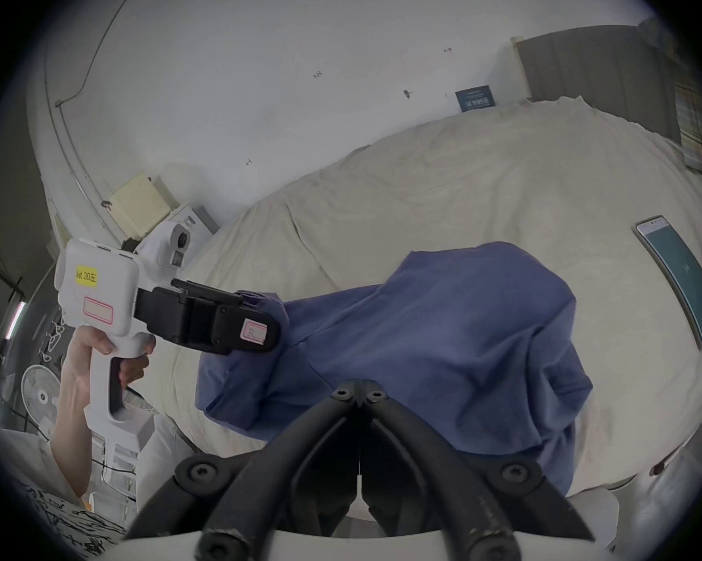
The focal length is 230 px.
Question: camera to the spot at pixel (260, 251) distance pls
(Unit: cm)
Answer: Looks like 52.3 cm.

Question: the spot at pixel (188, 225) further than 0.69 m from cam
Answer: Yes

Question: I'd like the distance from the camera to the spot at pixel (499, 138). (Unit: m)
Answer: 0.362 m from the camera.

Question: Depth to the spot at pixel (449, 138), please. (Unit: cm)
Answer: Roughly 49.7 cm.

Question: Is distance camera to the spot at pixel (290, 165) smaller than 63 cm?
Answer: No

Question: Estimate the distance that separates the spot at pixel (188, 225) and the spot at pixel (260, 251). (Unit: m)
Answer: It's about 1.273 m.

